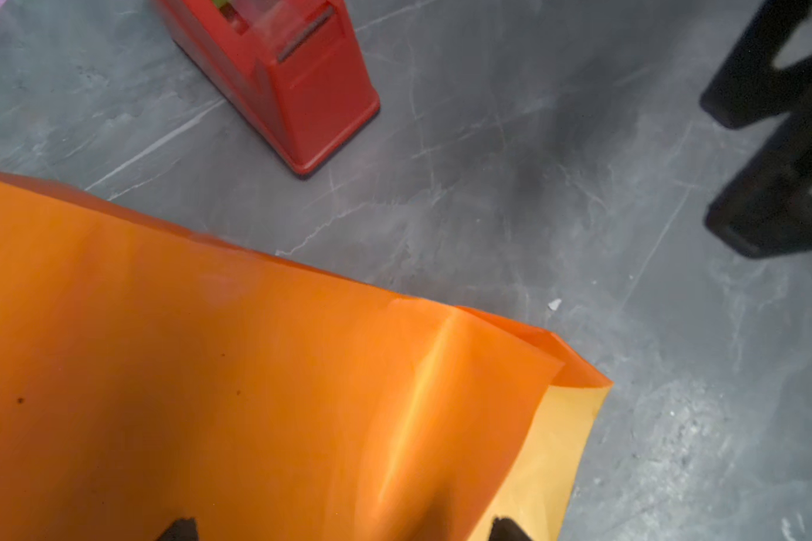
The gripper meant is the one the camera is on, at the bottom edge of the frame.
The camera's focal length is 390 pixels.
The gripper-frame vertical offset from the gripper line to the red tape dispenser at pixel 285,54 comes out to 10.6 cm up.
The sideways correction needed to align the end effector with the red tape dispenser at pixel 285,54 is 2.7 cm left.
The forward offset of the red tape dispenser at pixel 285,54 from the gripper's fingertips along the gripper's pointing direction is 13.5 cm.
